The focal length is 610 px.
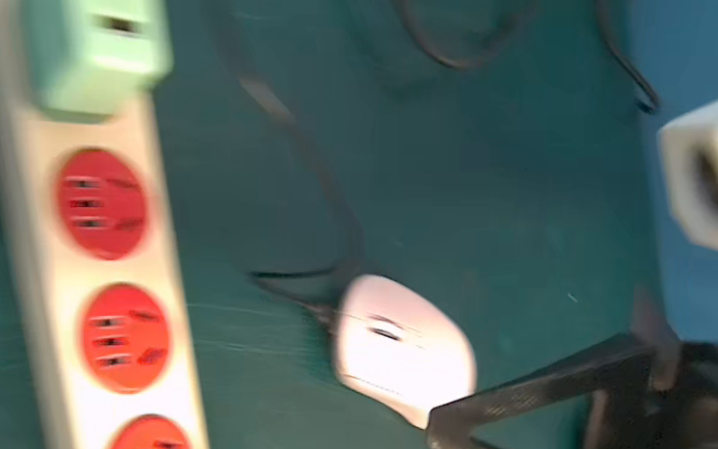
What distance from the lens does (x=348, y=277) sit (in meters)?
0.328

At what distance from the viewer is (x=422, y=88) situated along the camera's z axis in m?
0.406

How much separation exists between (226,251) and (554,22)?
1.301 ft

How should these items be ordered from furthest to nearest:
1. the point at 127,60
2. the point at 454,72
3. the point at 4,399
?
the point at 454,72 > the point at 4,399 > the point at 127,60

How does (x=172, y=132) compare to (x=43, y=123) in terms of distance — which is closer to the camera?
(x=43, y=123)

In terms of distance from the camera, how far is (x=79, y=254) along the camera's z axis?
0.197m

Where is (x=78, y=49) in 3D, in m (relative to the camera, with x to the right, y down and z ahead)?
(-0.077, -0.043, 0.171)

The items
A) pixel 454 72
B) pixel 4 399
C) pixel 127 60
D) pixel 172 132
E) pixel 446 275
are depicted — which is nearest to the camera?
pixel 127 60

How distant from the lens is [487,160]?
447mm

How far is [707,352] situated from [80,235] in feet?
0.695

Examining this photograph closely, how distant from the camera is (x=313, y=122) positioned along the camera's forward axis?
0.331m

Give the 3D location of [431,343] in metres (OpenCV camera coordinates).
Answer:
(0.038, 0.062, 0.323)

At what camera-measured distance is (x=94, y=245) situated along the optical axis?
0.655 ft

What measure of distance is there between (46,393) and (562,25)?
50.6 cm

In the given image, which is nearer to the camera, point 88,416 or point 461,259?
point 88,416

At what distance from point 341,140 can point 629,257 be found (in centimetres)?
38.2

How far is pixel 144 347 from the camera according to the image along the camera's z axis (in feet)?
0.673

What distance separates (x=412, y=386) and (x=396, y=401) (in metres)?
0.012

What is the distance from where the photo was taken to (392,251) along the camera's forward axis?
14.08 inches

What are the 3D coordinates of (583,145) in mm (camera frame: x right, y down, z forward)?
(199, -59, 566)

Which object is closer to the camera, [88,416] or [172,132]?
[88,416]

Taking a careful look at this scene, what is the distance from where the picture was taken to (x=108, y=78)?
180 millimetres

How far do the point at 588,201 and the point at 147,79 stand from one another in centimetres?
45.6
